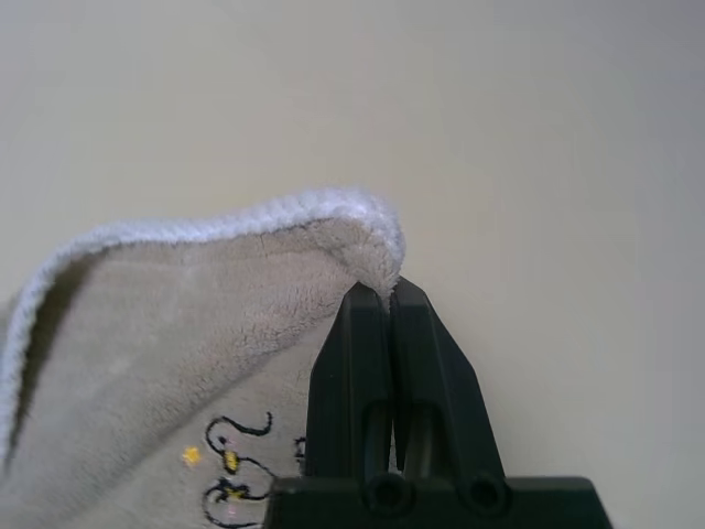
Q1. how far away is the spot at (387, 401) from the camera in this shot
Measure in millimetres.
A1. 82 mm.

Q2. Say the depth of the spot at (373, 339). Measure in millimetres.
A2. 95 mm.

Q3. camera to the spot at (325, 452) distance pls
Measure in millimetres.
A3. 72 mm.

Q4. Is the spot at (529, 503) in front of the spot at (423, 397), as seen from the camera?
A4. Yep.

